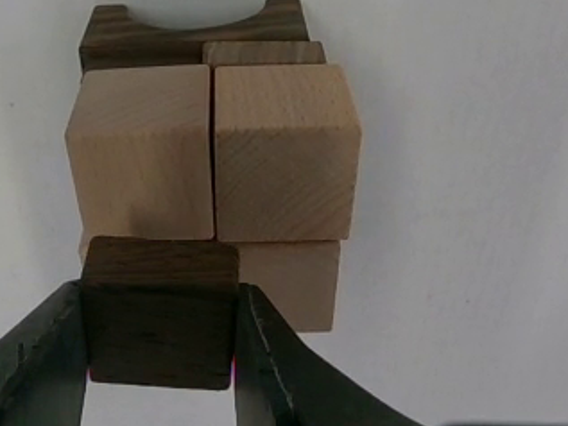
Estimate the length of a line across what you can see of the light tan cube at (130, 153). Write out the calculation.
True span ≈ 3.0 cm
Edge pixels: (69, 154), (208, 152)
Apparent span = sqrt((208 - 69)^2 + (154 - 152)^2) = 139 px
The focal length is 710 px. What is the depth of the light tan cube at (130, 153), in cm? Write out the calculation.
Distance from the camera = focal length * true span / apparent span = 710 * 3.0 / 139 = 15.3 cm
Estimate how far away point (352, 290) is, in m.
0.27
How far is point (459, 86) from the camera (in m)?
0.22
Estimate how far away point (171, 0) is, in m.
0.20
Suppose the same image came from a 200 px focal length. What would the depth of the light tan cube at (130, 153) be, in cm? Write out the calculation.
Distance from the camera = focal length * true span / apparent span = 200 * 3.0 / 139 = 4.3 cm
